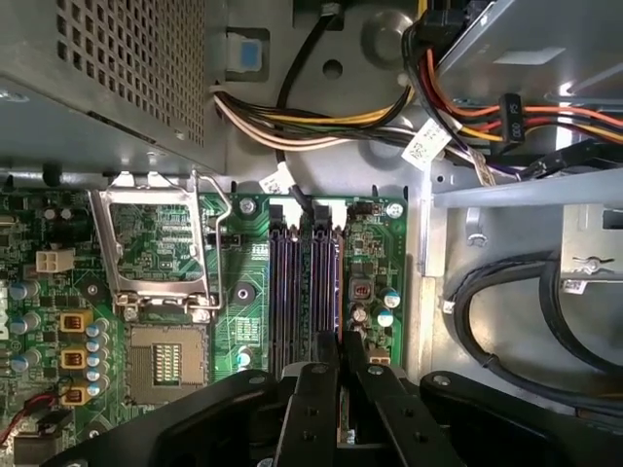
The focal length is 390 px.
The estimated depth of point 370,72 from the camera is 193 millimeters.
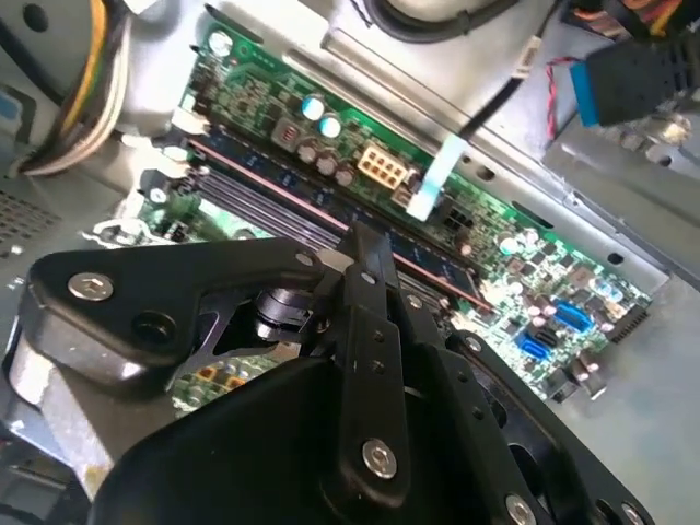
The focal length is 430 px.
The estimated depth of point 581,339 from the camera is 229 millimeters.
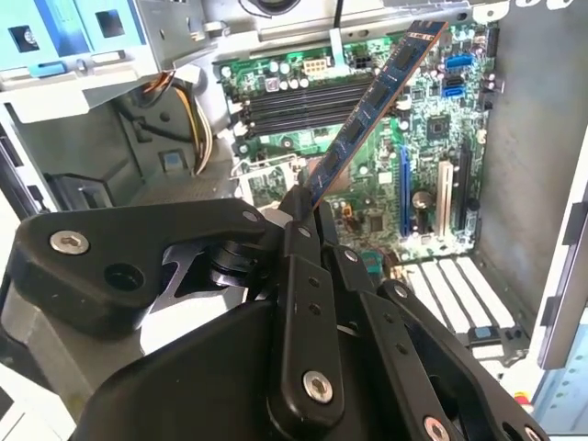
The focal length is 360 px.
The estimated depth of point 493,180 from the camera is 358 millimeters.
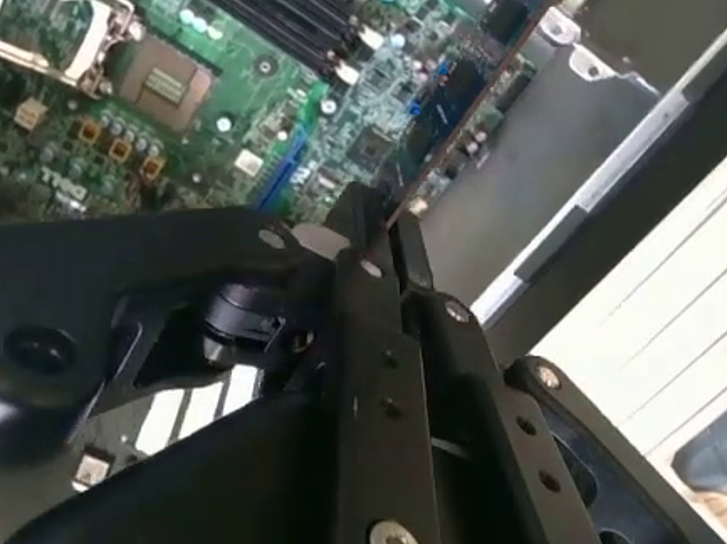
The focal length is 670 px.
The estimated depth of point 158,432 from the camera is 337 millimeters.
